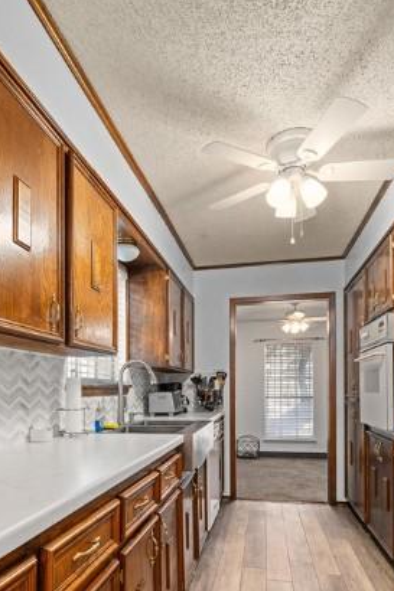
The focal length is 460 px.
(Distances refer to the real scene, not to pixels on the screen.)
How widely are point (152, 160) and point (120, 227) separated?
50cm

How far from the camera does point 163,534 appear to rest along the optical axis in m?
1.72

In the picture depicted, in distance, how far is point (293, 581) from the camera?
2505mm

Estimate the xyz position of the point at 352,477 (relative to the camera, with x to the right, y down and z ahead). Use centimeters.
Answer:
(141, 168, 400)

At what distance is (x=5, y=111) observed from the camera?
140 centimetres

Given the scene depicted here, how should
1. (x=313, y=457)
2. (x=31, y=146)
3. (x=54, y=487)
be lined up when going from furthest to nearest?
(x=313, y=457), (x=31, y=146), (x=54, y=487)

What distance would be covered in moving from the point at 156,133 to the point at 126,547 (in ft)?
6.61

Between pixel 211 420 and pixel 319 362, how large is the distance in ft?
15.3

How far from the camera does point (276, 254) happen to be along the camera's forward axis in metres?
4.66

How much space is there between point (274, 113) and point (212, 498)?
265 cm

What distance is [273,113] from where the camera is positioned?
93.1 inches

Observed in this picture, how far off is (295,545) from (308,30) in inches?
121

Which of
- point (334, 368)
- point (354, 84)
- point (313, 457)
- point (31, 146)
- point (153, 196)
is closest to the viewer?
point (31, 146)

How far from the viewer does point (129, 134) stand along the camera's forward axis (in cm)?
254

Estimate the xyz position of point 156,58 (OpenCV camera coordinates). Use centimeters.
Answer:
(-17, -92, 197)

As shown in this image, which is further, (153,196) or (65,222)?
(153,196)

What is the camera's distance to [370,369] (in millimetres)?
3298

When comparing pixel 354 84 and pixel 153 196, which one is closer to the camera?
pixel 354 84

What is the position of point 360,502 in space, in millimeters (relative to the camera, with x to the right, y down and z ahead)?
(1339, 1719, 3597)

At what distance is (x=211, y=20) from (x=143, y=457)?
1553mm

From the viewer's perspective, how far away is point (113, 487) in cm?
121

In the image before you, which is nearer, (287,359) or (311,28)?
(311,28)

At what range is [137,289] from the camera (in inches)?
137
